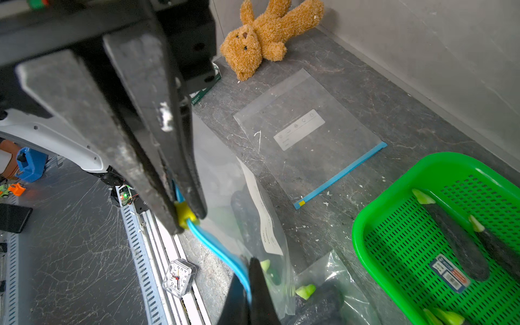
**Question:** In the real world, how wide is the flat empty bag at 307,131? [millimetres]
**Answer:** 264 mm.

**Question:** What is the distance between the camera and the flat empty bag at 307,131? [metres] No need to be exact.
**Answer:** 0.50 m.

